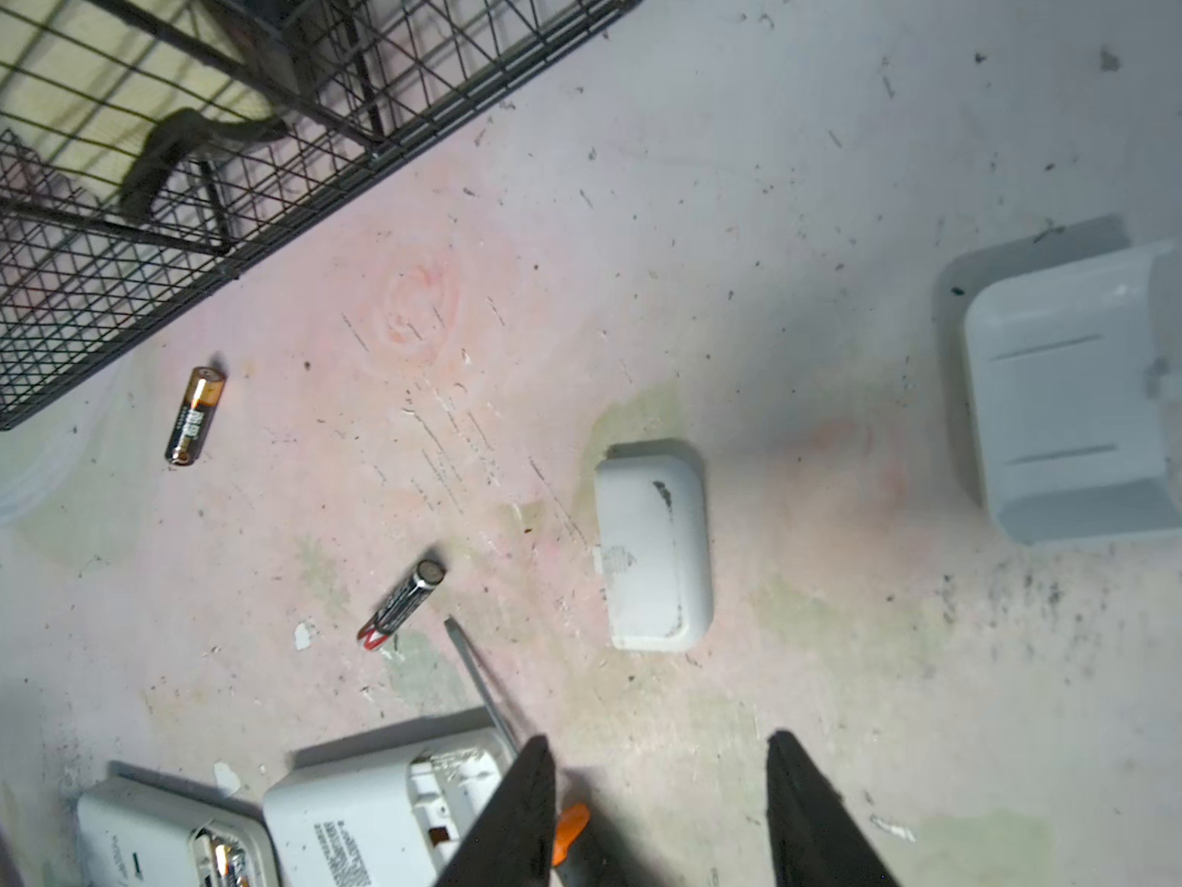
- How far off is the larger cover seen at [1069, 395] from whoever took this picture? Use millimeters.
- ~116 millimeters
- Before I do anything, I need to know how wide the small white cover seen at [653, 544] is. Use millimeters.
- ~32 millimeters
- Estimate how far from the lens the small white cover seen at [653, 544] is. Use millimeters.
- ~147 millimeters
